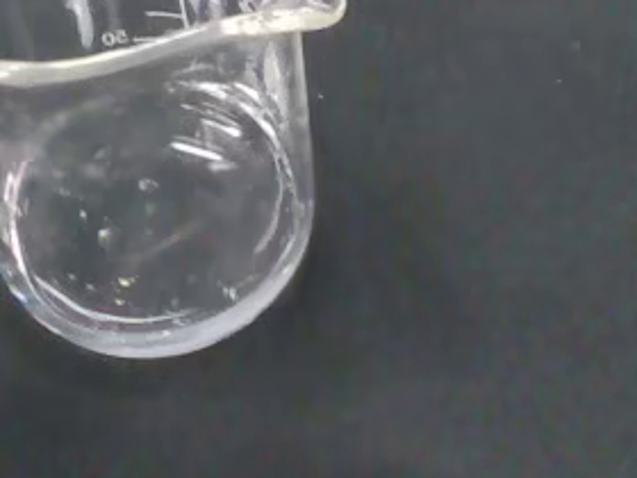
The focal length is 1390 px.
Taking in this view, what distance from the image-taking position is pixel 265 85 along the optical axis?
25.3 cm

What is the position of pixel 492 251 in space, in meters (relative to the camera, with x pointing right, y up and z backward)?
(0.035, -0.002, -0.278)

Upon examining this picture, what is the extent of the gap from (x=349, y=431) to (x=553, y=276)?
0.051 m

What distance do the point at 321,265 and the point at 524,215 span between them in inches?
1.67

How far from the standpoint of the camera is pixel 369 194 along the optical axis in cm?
28.4

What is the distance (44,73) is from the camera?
185mm

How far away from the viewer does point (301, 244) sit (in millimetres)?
278

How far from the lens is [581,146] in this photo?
0.948 feet

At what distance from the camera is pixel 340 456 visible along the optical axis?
258mm

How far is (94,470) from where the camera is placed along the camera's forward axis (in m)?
0.258

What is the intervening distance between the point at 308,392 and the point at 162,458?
0.096 ft

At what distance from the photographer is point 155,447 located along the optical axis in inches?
10.24

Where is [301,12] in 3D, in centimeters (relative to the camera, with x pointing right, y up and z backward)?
(-0.2, 3.3, -19.8)

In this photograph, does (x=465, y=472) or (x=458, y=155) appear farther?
(x=458, y=155)

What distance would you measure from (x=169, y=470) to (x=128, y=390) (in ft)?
0.058
